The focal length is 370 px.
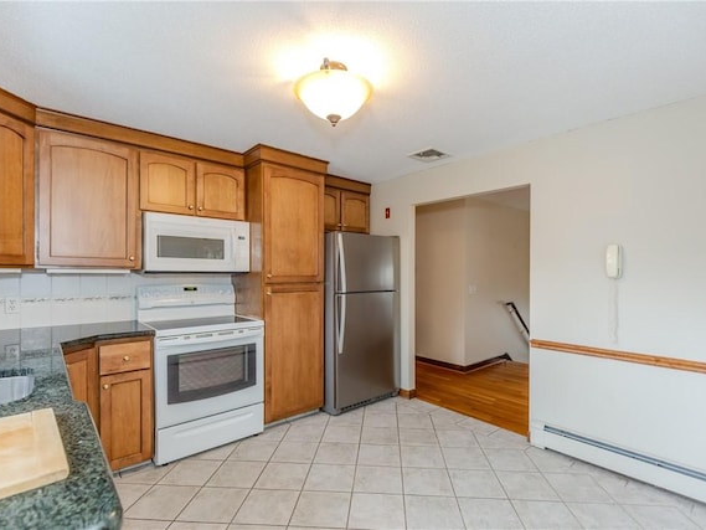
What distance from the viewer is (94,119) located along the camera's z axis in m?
2.46

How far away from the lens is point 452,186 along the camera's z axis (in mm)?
3329

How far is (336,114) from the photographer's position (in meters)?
1.77

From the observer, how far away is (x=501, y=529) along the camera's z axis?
1.85m

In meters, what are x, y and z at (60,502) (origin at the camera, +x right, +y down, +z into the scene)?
(-0.54, 0.44, 0.69)

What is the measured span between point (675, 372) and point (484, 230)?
10.3 feet

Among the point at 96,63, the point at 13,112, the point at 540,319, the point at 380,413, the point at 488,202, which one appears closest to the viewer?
the point at 96,63

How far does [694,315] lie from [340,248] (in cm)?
245

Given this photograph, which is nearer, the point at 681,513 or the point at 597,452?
the point at 681,513

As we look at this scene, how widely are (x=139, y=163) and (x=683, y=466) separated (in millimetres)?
3949

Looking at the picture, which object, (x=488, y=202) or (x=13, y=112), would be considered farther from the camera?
(x=488, y=202)

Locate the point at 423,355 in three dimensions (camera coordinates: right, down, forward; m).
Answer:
(1.00, 1.28, 5.20)

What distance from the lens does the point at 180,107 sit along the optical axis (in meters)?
2.25

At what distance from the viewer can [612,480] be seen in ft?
7.43

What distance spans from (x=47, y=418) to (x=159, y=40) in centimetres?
149

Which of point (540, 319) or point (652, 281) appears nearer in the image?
point (652, 281)

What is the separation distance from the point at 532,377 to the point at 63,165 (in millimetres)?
3541

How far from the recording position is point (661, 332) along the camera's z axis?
2.17 meters

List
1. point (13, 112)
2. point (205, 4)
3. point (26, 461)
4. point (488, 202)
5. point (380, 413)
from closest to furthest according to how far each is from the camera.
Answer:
point (26, 461), point (205, 4), point (13, 112), point (380, 413), point (488, 202)

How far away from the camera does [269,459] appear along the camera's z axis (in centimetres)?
256

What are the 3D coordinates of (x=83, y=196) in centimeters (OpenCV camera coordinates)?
(-177, -45, 247)

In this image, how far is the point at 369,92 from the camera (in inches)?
70.0

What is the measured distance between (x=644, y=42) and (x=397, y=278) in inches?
103
